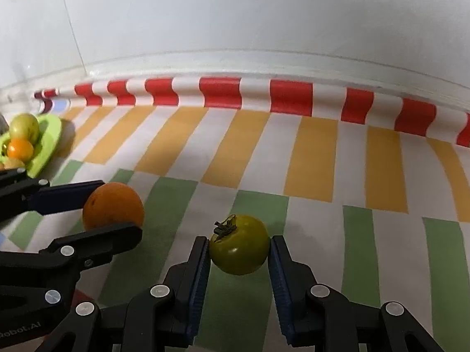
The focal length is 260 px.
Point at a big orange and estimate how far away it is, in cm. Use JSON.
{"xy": [112, 202], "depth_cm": 13.7}
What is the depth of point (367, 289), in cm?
12.9
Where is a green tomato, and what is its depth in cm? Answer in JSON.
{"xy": [240, 240], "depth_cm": 10.5}
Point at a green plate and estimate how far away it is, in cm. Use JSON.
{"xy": [50, 122], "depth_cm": 27.9}
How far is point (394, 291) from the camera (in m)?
0.124
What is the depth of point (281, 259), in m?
0.098
